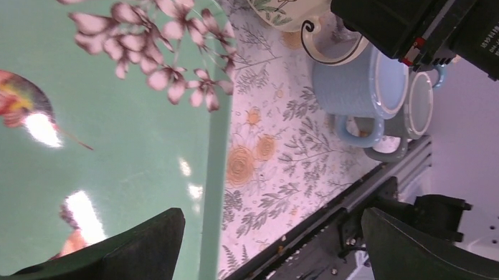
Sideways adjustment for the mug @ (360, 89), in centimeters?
right: 9.3cm

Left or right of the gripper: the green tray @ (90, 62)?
left

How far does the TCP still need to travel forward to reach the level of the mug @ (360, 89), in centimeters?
20.9cm

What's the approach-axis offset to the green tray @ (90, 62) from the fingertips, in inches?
4.3in

